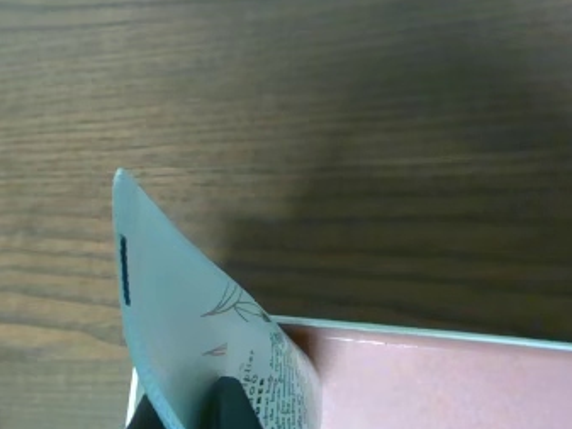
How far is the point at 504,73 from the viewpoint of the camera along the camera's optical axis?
0.289 meters

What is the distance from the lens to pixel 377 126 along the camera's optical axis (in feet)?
0.944

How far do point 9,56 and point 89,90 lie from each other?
0.204ft

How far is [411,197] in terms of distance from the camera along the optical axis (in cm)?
27.7

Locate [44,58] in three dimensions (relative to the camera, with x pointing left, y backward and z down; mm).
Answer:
(145, -315, -95)

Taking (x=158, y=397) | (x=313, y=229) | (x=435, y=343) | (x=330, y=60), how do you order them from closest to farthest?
(x=158, y=397), (x=435, y=343), (x=313, y=229), (x=330, y=60)

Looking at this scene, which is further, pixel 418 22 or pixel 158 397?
pixel 418 22

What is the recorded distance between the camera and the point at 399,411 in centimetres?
25.2

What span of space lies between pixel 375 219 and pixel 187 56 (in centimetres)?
13.7

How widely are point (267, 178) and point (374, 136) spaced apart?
0.057 m

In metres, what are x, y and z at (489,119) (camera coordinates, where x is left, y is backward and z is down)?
(-0.096, -0.284, -0.045)

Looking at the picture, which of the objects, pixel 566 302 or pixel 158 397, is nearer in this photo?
pixel 158 397

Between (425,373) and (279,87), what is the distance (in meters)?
0.158

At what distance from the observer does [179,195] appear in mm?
286

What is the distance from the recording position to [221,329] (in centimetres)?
10.4

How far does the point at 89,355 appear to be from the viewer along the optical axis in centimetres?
26.8

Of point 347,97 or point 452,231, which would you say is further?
point 347,97

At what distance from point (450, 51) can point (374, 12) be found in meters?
0.045

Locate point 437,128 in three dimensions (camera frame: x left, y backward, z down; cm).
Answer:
(-7.2, -28.5, -4.2)

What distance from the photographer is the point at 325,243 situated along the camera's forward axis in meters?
0.274

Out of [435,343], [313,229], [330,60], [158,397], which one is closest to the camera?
[158,397]

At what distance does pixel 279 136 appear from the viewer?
0.290 meters

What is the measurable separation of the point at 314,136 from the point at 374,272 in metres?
0.075
